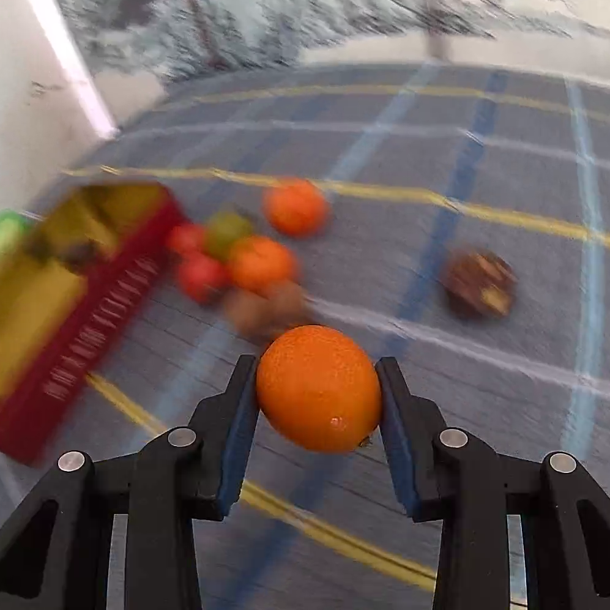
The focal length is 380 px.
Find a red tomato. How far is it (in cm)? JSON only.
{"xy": [203, 276], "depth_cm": 22.6}
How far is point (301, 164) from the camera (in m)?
0.338
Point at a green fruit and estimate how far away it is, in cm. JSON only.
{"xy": [227, 227], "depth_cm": 24.1}
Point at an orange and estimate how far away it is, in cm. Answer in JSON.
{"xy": [319, 390], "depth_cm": 9.9}
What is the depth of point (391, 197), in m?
0.275
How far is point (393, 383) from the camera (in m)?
0.102
